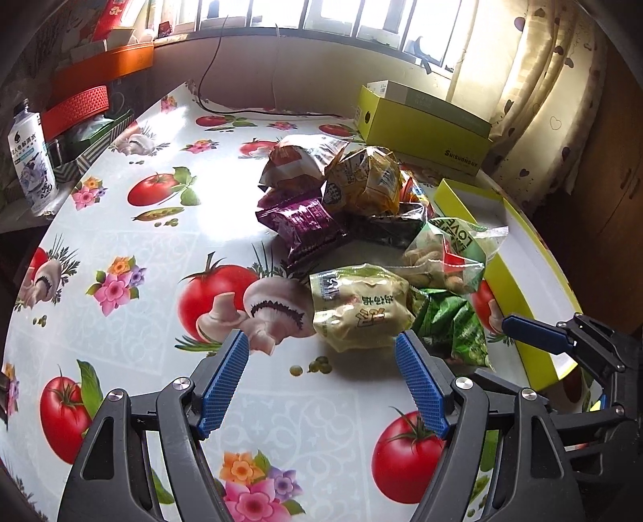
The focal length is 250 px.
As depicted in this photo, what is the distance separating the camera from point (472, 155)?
0.407m

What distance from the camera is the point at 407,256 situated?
189 mm

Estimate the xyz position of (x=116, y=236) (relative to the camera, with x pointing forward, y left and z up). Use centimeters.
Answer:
(17.7, 19.5, 3.2)

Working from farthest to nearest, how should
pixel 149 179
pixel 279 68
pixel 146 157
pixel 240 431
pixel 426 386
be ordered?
pixel 279 68 → pixel 146 157 → pixel 149 179 → pixel 240 431 → pixel 426 386

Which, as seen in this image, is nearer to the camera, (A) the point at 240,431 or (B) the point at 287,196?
(A) the point at 240,431

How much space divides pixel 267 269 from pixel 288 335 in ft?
0.184

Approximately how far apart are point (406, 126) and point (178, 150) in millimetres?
384

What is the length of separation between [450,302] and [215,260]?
0.174 m

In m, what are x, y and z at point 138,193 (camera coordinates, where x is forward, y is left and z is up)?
(0.219, 0.211, 0.089)

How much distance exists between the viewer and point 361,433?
0.402 feet

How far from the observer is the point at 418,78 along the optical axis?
0.510 meters

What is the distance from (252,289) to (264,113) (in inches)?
16.23

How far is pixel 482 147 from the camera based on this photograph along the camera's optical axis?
389mm

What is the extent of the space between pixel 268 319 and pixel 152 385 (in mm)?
91

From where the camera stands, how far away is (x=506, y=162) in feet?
2.157

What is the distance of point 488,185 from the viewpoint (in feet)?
1.429

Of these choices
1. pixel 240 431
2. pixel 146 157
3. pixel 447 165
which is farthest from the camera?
pixel 447 165

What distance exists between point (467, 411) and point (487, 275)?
0.708 feet

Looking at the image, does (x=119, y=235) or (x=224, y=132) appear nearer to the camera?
(x=119, y=235)

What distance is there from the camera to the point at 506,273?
0.634 ft

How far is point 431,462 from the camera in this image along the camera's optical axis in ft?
0.364

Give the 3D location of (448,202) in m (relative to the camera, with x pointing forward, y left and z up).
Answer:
(0.276, -0.163, 0.086)

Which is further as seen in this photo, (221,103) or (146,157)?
(221,103)
